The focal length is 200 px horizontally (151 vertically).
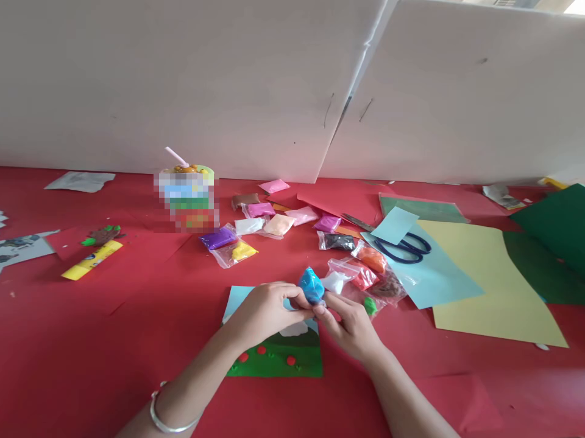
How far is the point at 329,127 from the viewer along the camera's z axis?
0.408 metres

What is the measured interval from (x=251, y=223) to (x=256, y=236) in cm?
3.7

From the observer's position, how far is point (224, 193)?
0.492m

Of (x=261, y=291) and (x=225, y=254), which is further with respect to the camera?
(x=225, y=254)

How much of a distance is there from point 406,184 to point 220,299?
25.15 inches

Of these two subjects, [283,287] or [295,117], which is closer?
[283,287]

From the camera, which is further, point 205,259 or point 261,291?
point 205,259

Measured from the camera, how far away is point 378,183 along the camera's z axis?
1.989 ft

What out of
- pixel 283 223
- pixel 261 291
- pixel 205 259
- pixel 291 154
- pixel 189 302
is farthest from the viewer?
pixel 291 154

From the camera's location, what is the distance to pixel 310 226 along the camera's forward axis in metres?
0.451

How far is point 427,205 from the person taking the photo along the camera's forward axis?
53.8 cm

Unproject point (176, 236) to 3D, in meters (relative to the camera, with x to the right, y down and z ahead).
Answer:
(-0.249, 0.048, 0.405)

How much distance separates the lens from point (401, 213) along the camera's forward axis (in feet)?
1.664

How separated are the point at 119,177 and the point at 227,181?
0.289 m

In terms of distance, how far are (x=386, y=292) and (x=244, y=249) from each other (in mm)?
274

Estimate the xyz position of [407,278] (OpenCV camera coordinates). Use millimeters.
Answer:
(207, 142, 368)

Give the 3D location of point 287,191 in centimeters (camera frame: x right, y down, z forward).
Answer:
(-1.7, -9.6, 52.9)

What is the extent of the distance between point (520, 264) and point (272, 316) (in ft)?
1.786

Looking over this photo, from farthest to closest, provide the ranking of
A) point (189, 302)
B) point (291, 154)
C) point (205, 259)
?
point (291, 154)
point (205, 259)
point (189, 302)

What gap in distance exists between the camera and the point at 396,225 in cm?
47.3

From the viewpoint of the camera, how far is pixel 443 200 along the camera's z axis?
1.931 ft

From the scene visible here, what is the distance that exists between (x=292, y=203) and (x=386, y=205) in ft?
0.792

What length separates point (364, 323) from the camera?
253 mm
